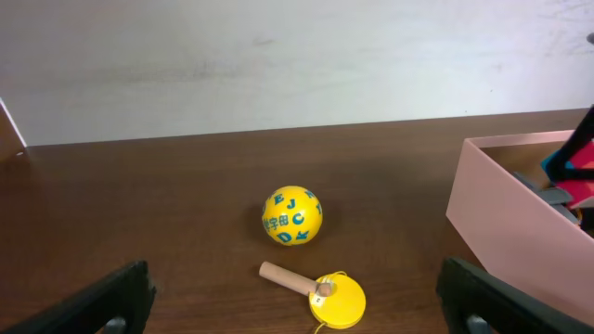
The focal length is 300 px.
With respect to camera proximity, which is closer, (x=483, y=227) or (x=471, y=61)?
(x=483, y=227)

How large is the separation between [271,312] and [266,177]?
229 millimetres

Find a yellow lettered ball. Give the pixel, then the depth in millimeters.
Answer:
(292, 215), 302 millimeters

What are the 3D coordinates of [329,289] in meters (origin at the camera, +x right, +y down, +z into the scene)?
(0.029, 0.108, 0.268)

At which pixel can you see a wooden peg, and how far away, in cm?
(290, 279), 28.1 cm

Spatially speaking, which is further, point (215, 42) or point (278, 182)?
point (215, 42)

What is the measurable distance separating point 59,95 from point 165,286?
0.505m

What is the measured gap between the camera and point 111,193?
45.0cm

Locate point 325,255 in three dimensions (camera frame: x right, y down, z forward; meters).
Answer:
(0.030, 0.094, 0.322)

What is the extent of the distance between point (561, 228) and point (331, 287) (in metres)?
0.177

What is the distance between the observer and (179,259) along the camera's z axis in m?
0.329

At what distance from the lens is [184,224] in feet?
1.242

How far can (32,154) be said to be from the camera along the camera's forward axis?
1.933 ft

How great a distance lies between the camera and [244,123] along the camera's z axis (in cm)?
62.4

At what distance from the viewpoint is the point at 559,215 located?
205 millimetres

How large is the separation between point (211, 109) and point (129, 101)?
0.159 m

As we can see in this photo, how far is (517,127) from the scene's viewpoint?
0.574 meters

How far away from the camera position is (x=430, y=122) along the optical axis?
0.618m

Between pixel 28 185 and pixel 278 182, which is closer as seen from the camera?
pixel 278 182
